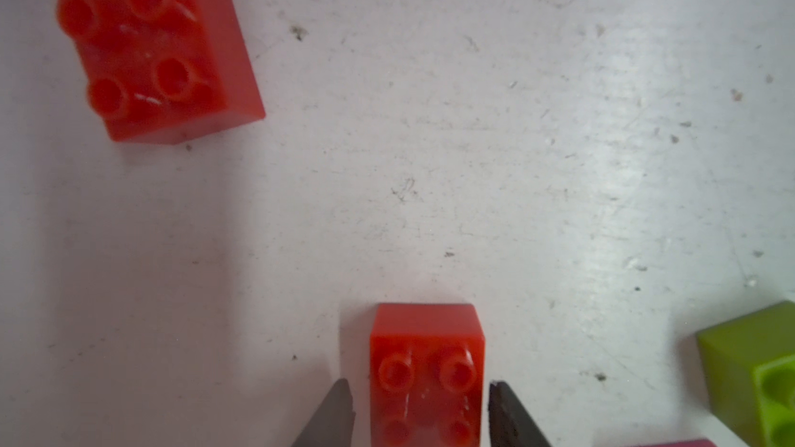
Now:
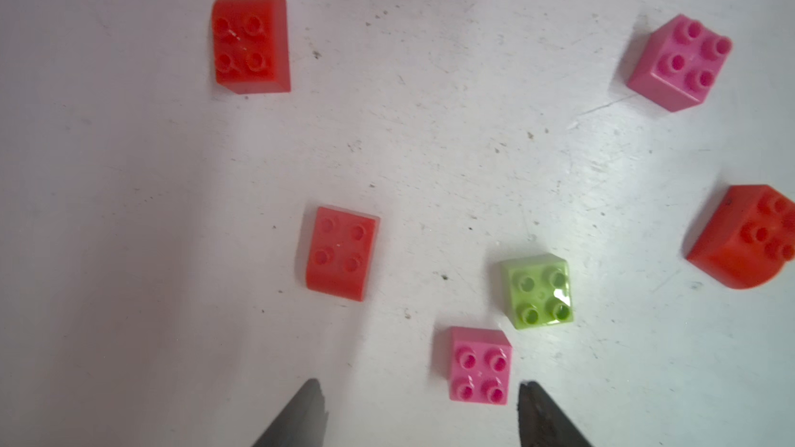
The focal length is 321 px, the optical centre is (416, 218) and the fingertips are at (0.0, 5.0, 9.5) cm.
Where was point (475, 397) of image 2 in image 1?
out of view
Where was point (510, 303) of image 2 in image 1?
[754, 419]
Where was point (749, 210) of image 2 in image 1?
out of view
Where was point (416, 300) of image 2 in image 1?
[556, 421]
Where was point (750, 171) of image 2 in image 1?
out of view
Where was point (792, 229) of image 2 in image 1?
out of view
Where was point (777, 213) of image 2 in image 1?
out of view
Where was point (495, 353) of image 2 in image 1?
out of view
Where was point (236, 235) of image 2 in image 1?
[235, 382]
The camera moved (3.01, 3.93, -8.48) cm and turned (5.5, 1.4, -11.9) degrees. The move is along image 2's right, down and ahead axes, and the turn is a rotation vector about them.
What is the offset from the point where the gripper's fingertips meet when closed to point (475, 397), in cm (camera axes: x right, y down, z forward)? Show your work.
Same point in image 1: out of view, so can't triangulate
Estimated depth ~ 17.4 cm
Right of the camera ~ 3.2 cm
Down from the camera ~ 9.1 cm
From the fingertips = (right, down, depth) - fingertips = (3.2, 9.1, 17.4) - (0.0, 5.0, 9.5) = (3.2, 4.1, 7.9) cm
Would the fingertips close on that exact spot? no
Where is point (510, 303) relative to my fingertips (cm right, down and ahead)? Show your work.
Same point in image 1: (754, 419)
Lens distortion: small
Corrected for the turn = (754, 419) rotated by (-5.5, -1.4, 11.9) degrees = (710, 529)
Shift in y = 529 - 303 = 226 px
Pixels from centre = 529 - 218 = 311 px
Depth = (focal length * move down - pixels from centre * move ahead) / shift = (321 * 3.93 - 311 * (-8.48)) / 226 = (1261.53 - (-2637.28)) / 226 = 3898.81 / 226 = 17.3 cm
Right of the camera ~ 5.1 cm
Down from the camera ~ 4.3 cm
From the fingertips = (right, down, depth) - fingertips = (5.1, 4.3, 17.3) - (0.0, 5.0, 9.5) = (5.1, -0.7, 7.8) cm
Would the fingertips close on that exact spot? no
